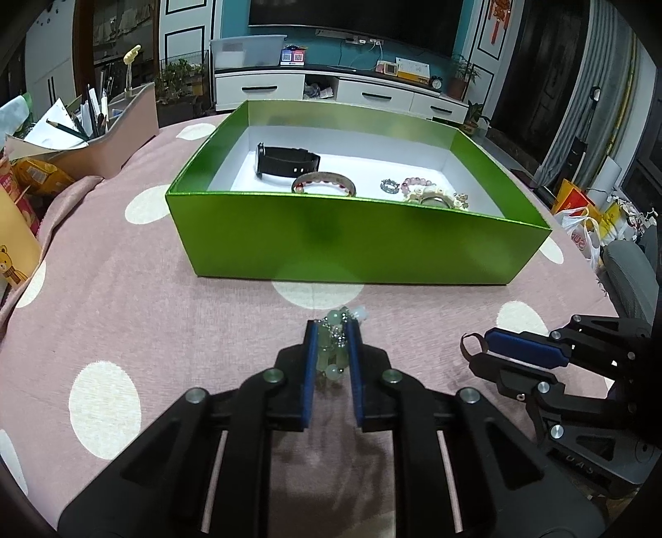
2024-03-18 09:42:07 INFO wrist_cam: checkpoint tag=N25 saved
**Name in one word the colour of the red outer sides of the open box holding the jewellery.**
Green

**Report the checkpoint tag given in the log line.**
The tag is N25.

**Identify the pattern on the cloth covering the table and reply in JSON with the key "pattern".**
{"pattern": "polka dots"}

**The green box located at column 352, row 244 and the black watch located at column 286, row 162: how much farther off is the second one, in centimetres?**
8.4 cm.

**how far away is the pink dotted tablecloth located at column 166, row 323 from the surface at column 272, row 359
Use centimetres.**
7.8 cm.

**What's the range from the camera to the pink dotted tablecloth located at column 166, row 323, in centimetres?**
14.2 cm.

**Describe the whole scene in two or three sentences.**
A dark gripper holds a small cluster of beads above a cloth-covered table, in front of an open box containing a watch and other jewellery. A second gripper reaches in from the right. Behind the table is a living area with a television above a low white cabinet.

